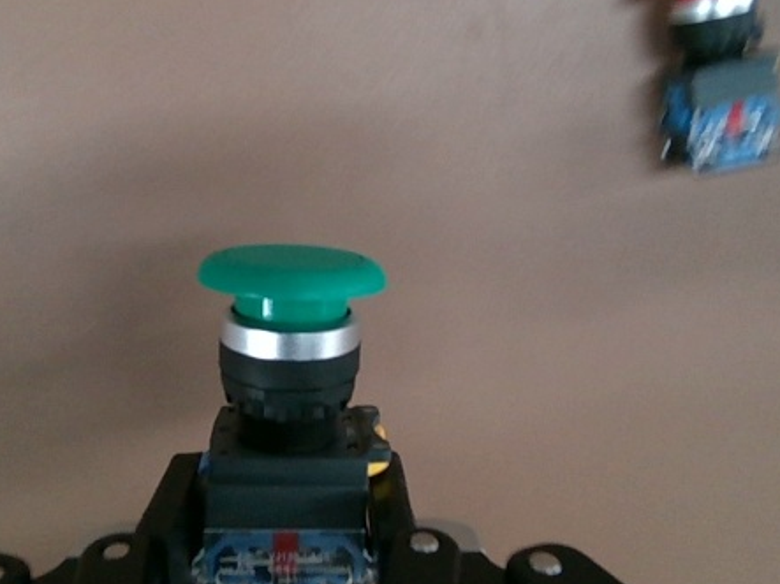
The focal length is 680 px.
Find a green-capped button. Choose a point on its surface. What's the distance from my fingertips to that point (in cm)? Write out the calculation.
Where the fingertips would meet: pixel (284, 488), depth ~ 16.4 cm
Green-capped button: pixel (287, 285), depth ~ 13.1 cm
Ahead = object depth - fingertip depth = 13.1 - 16.4 = -3.3 cm
Right of the fingertips ~ 0.3 cm
Down from the fingertips ~ -5.1 cm
Total distance = sqrt(ahead**2 + right**2 + down**2) = sqrt((-3.3)**2 + 0.3**2 + (-5.1)**2) = 6.1 cm
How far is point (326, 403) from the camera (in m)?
0.14
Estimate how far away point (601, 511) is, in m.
0.33
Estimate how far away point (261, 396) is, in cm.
13.4
